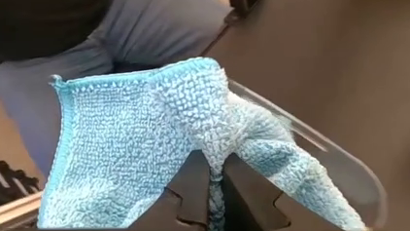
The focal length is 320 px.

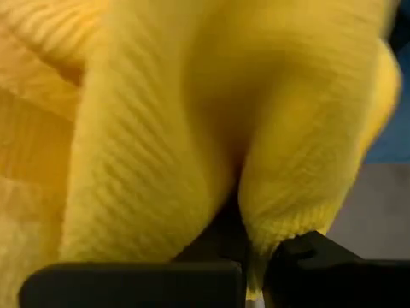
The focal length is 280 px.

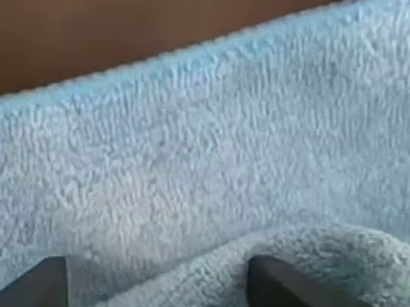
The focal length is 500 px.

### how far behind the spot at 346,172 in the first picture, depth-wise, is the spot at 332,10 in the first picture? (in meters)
0.094m

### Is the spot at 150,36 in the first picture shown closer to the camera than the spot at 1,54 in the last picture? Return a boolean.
false

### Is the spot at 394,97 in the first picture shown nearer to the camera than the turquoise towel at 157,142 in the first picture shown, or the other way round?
the turquoise towel at 157,142 in the first picture shown

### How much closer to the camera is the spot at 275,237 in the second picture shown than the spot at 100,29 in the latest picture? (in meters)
0.048m

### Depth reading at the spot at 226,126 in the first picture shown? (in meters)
0.104m

